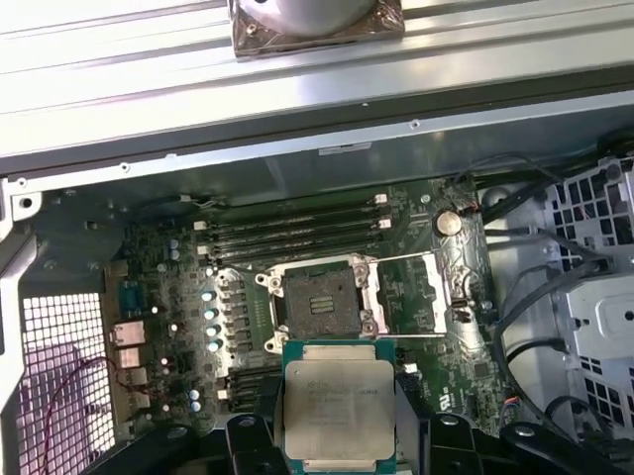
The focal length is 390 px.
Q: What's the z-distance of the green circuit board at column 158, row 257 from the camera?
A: 33.1 cm
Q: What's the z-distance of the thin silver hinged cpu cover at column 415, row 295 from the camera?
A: 32.4 cm
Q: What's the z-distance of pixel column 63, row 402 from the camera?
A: 23.8 cm
